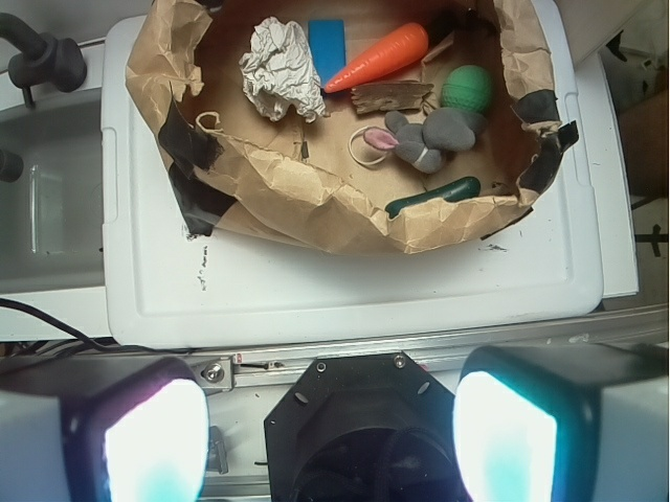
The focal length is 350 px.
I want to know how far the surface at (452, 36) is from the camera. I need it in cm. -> 27.2 cm.
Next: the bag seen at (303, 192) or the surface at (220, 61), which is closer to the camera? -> The bag seen at (303, 192).
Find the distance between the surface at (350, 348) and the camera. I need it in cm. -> 27.2 cm.
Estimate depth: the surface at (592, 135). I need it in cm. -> 28.0 cm.
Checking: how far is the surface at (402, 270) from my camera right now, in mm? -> 273 mm.
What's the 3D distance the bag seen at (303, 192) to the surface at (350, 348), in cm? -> 14.7 cm.
